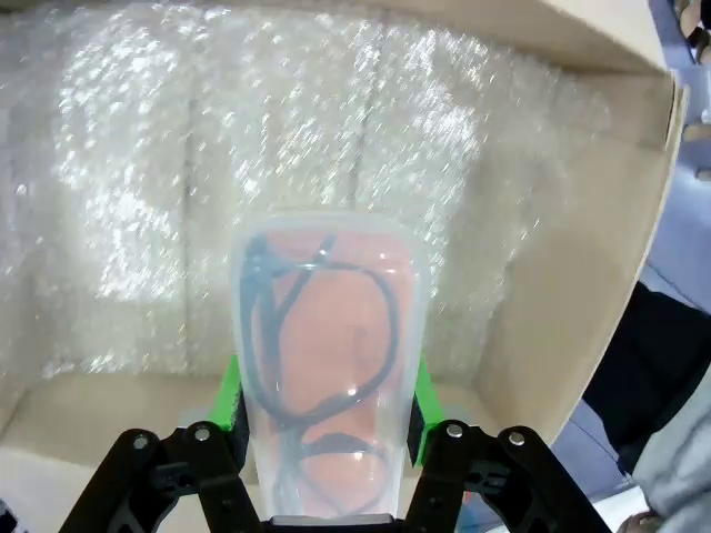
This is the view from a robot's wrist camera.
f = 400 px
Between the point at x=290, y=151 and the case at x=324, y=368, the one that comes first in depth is the case at x=324, y=368.
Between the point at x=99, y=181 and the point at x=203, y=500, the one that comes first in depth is the point at x=203, y=500.
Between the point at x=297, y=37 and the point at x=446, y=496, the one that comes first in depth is the point at x=446, y=496.
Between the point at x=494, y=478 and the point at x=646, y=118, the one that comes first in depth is the point at x=494, y=478.
